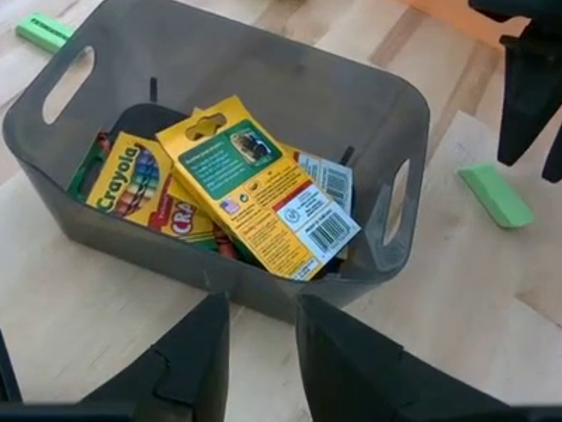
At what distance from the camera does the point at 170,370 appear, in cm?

6.5

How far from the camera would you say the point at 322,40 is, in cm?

41.2

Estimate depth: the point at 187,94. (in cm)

31.5

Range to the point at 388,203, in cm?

26.3

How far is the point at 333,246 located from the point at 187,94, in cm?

14.7

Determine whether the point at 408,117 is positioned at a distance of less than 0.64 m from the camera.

yep

